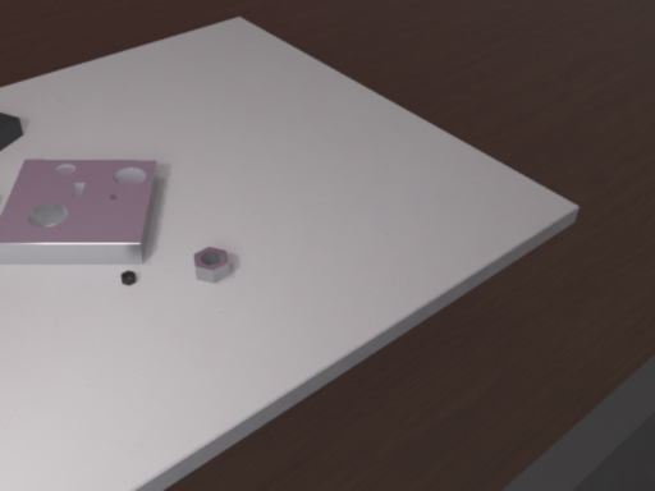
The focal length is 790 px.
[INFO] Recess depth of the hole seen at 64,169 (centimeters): 0.4
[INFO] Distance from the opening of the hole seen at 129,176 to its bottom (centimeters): 0.8
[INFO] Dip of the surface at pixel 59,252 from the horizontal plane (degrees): 90
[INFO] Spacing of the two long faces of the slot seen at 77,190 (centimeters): 1.3
